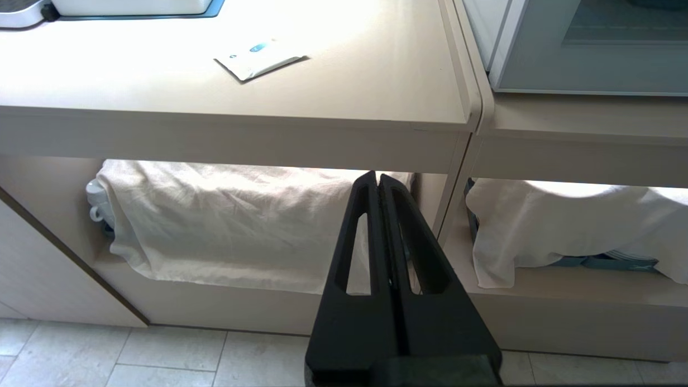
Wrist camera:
the surface at (460, 74) camera range = 52.5 centimetres
camera depth of the surface at (18, 288) = 102.3 centimetres
the surface at (60, 106) distance from lens = 51.4 centimetres
nearest pick (the surface at (645, 68), the surface at (71, 60)) = the surface at (645, 68)
